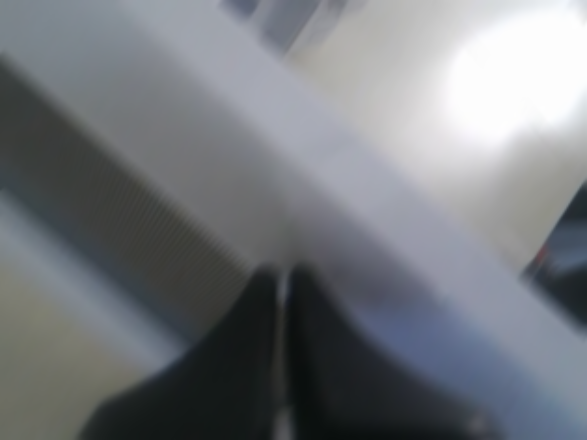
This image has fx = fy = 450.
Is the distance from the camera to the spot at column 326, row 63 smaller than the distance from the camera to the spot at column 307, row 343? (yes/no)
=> No
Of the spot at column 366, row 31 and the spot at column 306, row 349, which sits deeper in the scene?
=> The spot at column 366, row 31
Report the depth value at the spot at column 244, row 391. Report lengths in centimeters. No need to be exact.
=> 6 centimetres
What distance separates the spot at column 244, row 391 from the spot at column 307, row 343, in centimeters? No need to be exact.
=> 2 centimetres
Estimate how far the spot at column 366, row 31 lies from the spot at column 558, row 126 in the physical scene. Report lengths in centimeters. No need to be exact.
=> 39 centimetres
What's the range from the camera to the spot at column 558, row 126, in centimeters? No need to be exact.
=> 79 centimetres
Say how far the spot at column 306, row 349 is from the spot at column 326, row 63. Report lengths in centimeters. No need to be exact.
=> 53 centimetres
